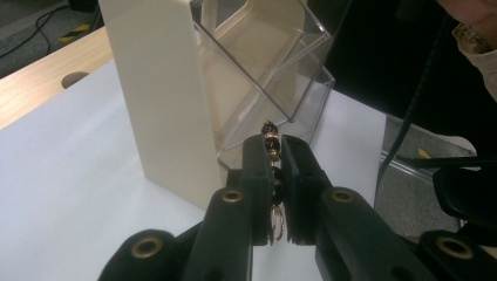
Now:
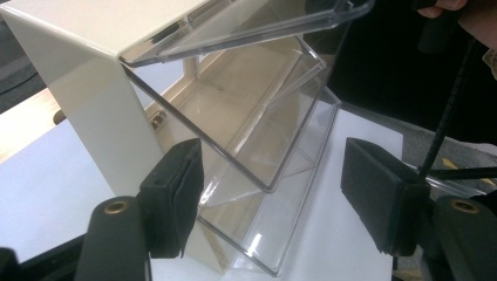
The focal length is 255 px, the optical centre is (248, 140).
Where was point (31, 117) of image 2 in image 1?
[38, 80]
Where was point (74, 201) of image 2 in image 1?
[90, 157]
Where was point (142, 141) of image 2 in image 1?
[188, 80]
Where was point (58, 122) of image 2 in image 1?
[67, 85]
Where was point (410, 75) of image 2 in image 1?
[394, 68]
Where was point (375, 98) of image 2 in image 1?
[360, 89]
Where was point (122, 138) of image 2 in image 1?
[168, 79]
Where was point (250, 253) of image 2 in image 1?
hidden
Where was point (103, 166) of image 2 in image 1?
[135, 113]
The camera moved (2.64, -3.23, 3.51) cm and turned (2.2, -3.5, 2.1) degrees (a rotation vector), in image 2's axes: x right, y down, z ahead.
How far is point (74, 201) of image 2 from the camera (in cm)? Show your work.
In image 1: (90, 157)
Lens distortion: small
Without the rotation = (90, 157) rotated by (-2.2, 3.5, -2.1) degrees = (111, 171)
Parallax in x = 111 − 74 = 37 px
Pixels from centre = 111 − 248 = -137 px
Depth = (focal length × move right − pixels from centre × move ahead) / parallax = (255 × 2.64 − (-137) × 3.51) / 37 = (673.2 − (-480.87)) / 37 = 1154.07 / 37 = 31.2 cm
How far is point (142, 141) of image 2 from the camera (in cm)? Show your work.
In image 1: (188, 80)
Lens distortion: small
Without the rotation = (188, 80) rotated by (-2.2, 3.5, -2.1) degrees = (203, 93)
Parallax in x = 203 − 142 = 61 px
Pixels from centre = 203 − 248 = -45 px
Depth = (focal length × move right − pixels from centre × move ahead) / parallax = (255 × 2.64 − (-45) × 3.51) / 61 = (673.2 − (-157.95)) / 61 = 831.15 / 61 = 13.6 cm
